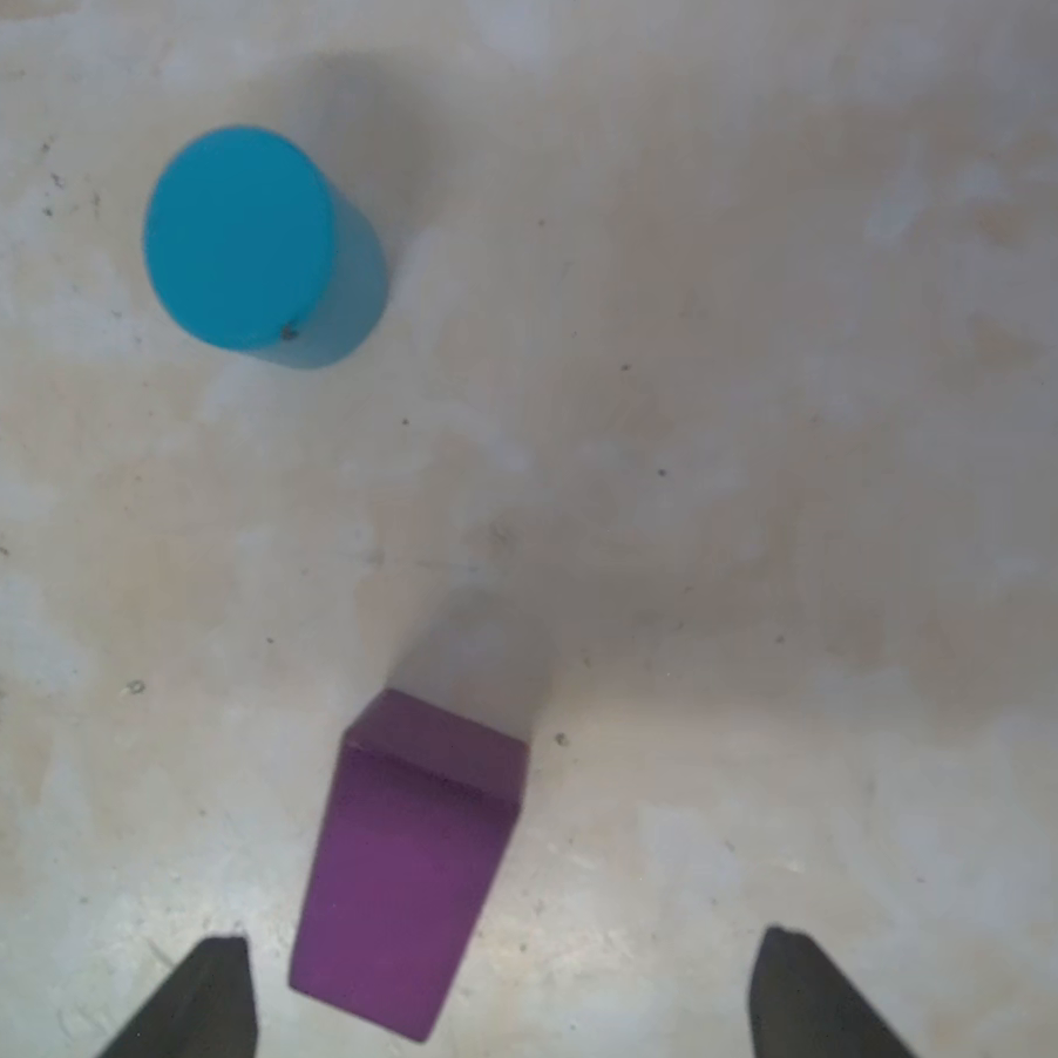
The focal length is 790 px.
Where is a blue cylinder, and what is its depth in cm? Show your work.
Position in the image: (262, 251)
Edges: (183, 327), (334, 187)
Apparent span = sqrt((334 - 183)^2 + (327 - 187)^2) = 206 px
True span ≈ 2.7 cm
Depth = focal length * true span / apparent span = 790 * 2.7 / 206 = 10.4 cm
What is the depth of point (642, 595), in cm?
14.0
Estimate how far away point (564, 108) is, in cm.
13.5
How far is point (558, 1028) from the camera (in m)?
0.148
